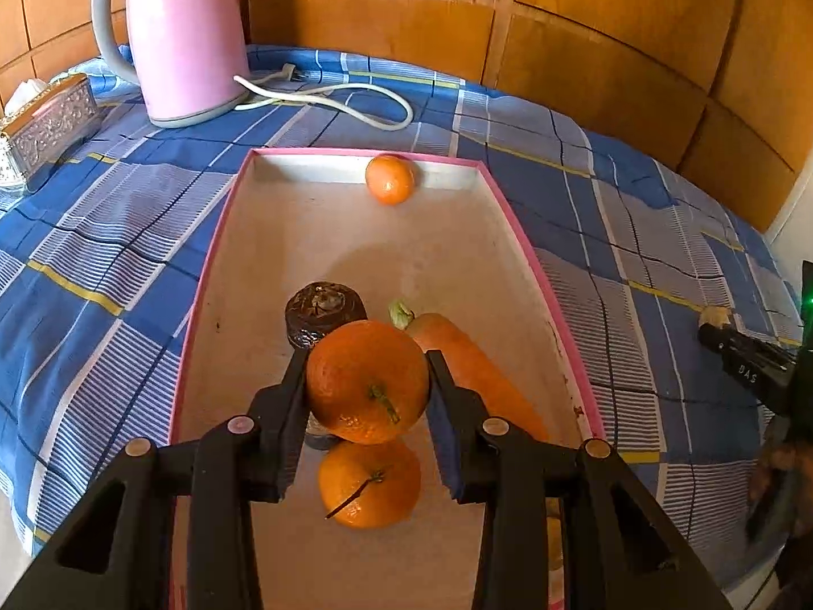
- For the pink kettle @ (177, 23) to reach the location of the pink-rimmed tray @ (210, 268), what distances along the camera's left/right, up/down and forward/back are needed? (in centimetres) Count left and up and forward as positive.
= (-12.1, -26.7, -9.6)
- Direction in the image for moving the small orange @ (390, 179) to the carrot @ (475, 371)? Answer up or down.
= down
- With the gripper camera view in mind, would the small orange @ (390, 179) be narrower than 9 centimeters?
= Yep.
